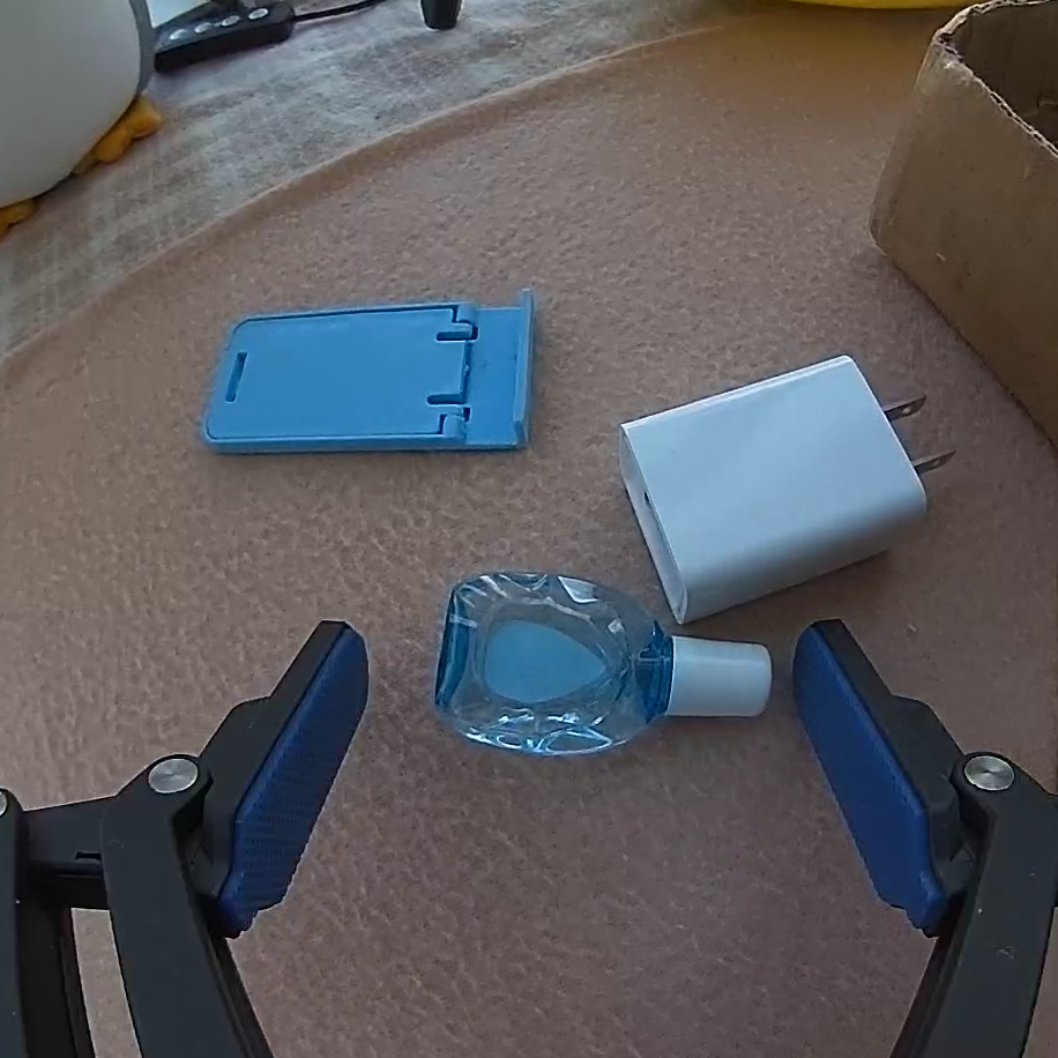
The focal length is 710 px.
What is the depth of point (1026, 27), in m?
0.128
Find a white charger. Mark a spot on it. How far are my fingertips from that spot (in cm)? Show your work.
Where the fingertips would meet: at (580, 627), depth ~ 13.1 cm
White charger: at (769, 501), depth ~ 11.2 cm
Ahead = object depth - fingertip depth = 11.2 - 13.1 = -1.9 cm
Right of the fingertips ~ 3.1 cm
Down from the fingertips ~ -2.5 cm
Straight-line distance = sqrt(ahead**2 + right**2 + down**2) = sqrt((-1.9)**2 + 3.1**2 + (-2.5)**2) = 4.4 cm
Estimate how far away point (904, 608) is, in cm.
12.3
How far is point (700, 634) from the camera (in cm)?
12.2
